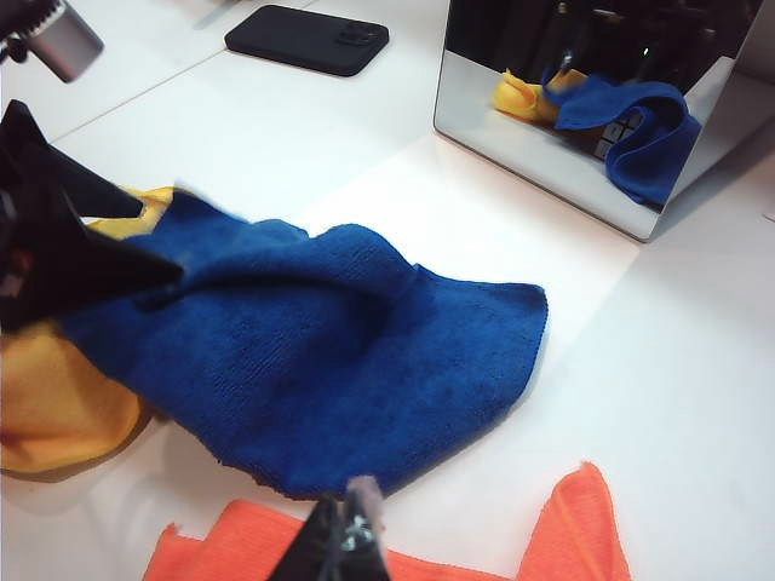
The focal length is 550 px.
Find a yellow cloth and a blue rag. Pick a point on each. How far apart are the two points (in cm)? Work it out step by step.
Yellow cloth: at (68, 414), depth ≈ 29.9 cm
Blue rag: at (321, 360), depth ≈ 29.1 cm
Offset in the image plane ≈ 14.1 cm
Depth offset = 29.9 - 29.1 = 0.8 cm
Total distance = √(offset in the image plane² + depth offset²) = √(14.1² + 0.8²) = 14.1 cm
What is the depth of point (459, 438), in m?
0.28
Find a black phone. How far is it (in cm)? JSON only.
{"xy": [323, 42], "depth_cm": 54.7}
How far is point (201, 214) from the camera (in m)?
0.37
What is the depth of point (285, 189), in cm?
43.4
